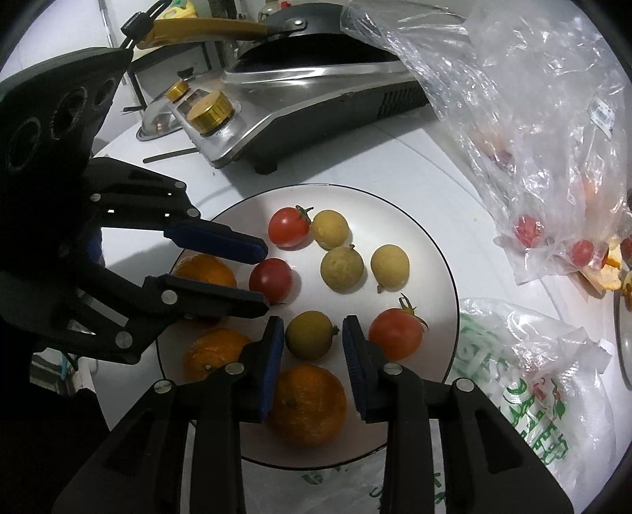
Input: If someone viewed this photo upside down, would the steel appliance at column 316, row 90 look lower than the yellow longan at column 310, row 334 to them?
Output: yes
Input: If a depth cutoff kept only the closer of the steel appliance at column 316, row 90 and the yellow longan at column 310, row 334, would the steel appliance at column 316, row 90 be cut out?
Output: yes
